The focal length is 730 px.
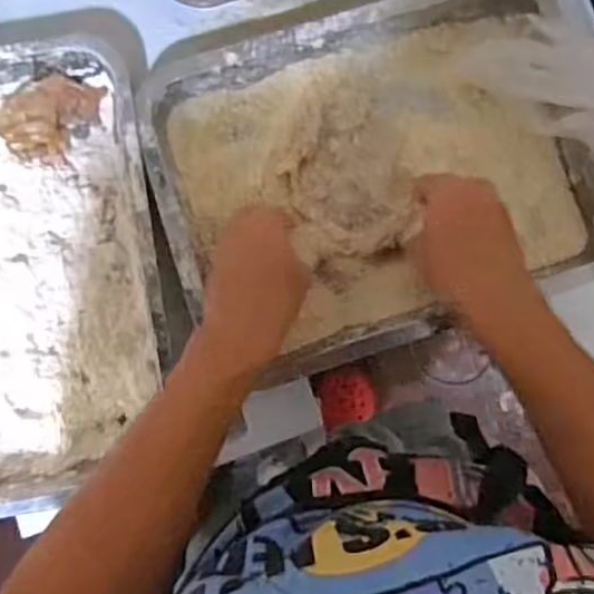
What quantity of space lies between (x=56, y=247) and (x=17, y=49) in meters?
0.16

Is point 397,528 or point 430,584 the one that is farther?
point 397,528

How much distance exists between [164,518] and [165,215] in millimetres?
229

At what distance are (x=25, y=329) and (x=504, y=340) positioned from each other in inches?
14.64

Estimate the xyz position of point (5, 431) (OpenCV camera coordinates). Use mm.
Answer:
(-232, 104, 599)

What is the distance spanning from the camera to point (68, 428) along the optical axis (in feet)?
1.96

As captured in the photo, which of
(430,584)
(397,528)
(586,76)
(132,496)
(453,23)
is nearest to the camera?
(430,584)

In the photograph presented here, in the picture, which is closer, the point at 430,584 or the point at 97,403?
the point at 430,584

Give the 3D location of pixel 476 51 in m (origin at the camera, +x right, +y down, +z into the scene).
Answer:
(0.150, -0.207, 0.588)

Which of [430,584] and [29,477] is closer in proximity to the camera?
[430,584]

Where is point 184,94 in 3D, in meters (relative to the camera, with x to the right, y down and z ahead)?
(-0.092, -0.166, 0.578)

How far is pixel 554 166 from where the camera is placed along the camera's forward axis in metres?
0.60

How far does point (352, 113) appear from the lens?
59.2 centimetres

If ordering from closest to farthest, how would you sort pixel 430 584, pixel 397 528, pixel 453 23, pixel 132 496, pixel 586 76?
pixel 430 584 → pixel 397 528 → pixel 132 496 → pixel 586 76 → pixel 453 23

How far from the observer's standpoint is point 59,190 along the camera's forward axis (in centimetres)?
59.1

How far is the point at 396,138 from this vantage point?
594 millimetres

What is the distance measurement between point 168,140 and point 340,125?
14.1 centimetres

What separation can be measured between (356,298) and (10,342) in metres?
0.28

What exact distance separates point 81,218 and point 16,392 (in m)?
0.15

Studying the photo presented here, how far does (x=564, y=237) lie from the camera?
0.60m

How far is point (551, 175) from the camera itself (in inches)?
23.47

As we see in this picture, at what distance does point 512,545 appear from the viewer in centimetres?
31.2

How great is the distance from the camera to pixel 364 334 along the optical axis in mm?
566
